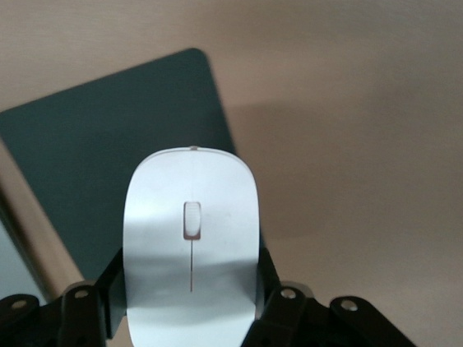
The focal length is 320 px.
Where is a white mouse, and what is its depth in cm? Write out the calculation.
Pixel: (191, 223)
Endpoints: (123, 247), (258, 247)
Apparent size = 258 − 123 = 135 px
Actual size ≈ 5.5 cm
Depth = focal length × actual size ÷ apparent size = 320 × 5.5 ÷ 135 = 13.0 cm
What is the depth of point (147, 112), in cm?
22.3
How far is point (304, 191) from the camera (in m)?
0.246
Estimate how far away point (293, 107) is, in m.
0.222
